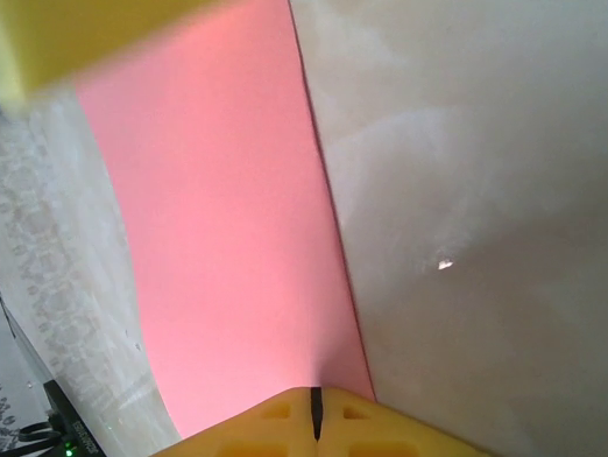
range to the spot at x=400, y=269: 67 mm
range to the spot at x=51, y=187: 205 mm
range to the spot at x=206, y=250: 111 mm
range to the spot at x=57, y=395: 415 mm
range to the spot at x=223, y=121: 89 mm
